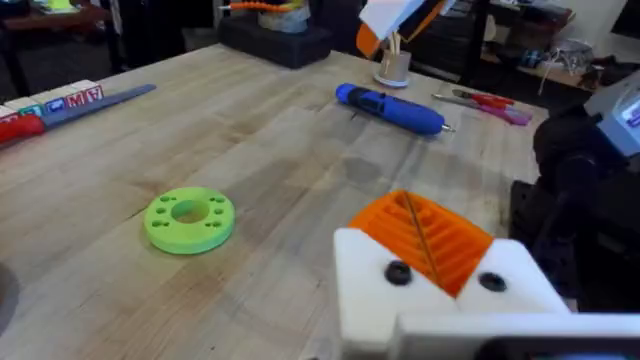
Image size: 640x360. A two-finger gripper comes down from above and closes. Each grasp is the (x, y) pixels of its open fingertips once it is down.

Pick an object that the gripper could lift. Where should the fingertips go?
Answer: [[135, 249], [191, 221]]

